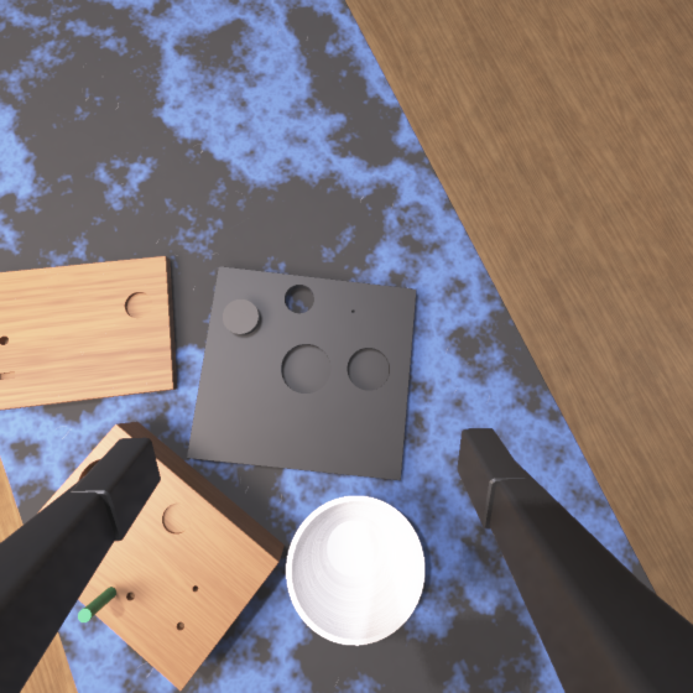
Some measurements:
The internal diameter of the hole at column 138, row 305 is 0.030 meters.
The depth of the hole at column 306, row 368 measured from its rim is 0.008 meters.
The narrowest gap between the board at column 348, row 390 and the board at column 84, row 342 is 0.026 meters.
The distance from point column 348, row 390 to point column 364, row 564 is 0.175 meters.
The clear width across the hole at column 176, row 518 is 0.027 meters.
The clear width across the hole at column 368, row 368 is 0.046 meters.
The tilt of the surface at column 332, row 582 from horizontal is 48 deg.
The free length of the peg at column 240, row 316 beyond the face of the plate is 0.009 meters.
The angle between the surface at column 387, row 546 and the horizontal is 48 deg.
